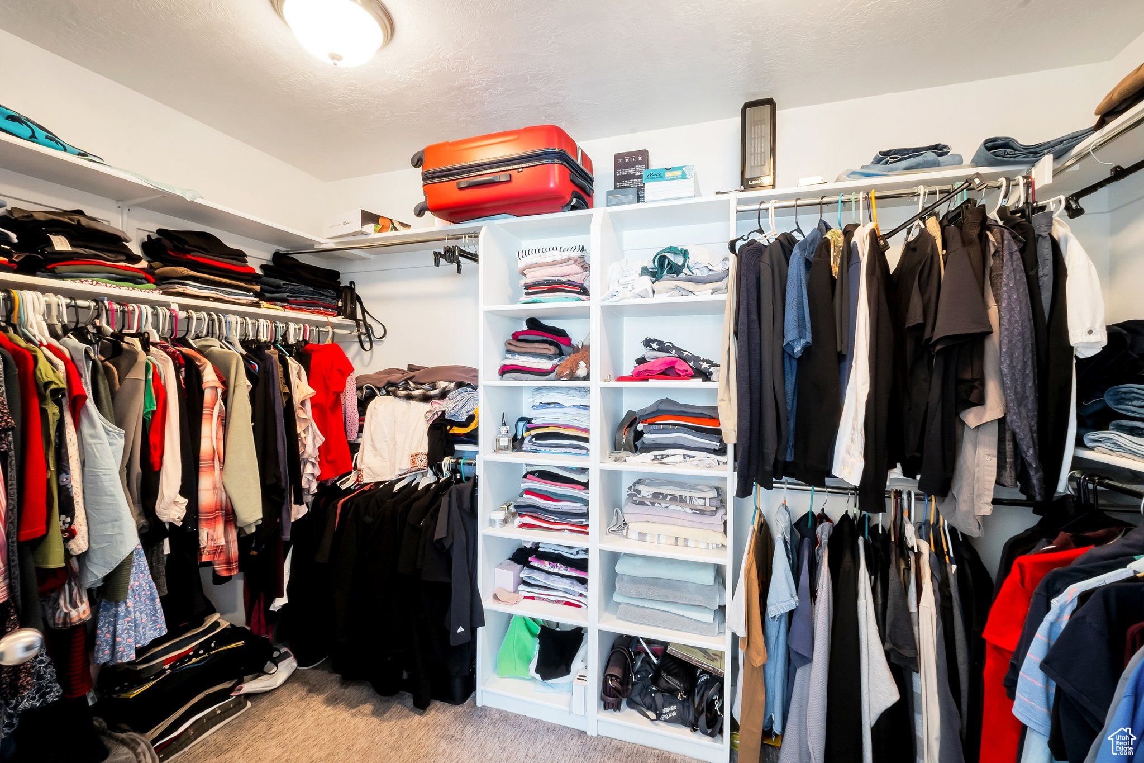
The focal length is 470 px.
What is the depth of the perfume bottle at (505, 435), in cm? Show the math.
Endpoints: (503, 412), (500, 453)
Physical size ≈ 18.1 cm
Size in the image = sqrt((503 - 500)^2 + (453 - 412)^2) = 41 px
Distance = focal length * physical size / size in the image = 470 * 18.1 / 41 = 207.5 cm
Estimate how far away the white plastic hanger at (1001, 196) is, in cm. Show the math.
Endpoints: (1007, 177), (994, 219)
Physical size ≈ 14.0 cm
Size in the image = sqrt((1007 - 994)^2 + (219 - 177)^2) = 44 px
Distance = focal length * physical size / size in the image = 470 * 14.0 / 44 = 149.5 cm
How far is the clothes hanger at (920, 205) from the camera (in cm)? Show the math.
Endpoints: (922, 186), (909, 240)
Physical size ≈ 18.8 cm
Size in the image = sqrt((922 - 909)^2 + (240 - 186)^2) = 56 px
Distance = focal length * physical size / size in the image = 470 * 18.8 / 56 = 157.8 cm
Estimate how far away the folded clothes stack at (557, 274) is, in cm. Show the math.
Endpoints: (517, 267), (589, 267)
Physical size ≈ 31.5 cm
Size in the image = 589 - 517 = 72 px
Distance = focal length * physical size / size in the image = 470 * 31.5 / 72 = 205.6 cm
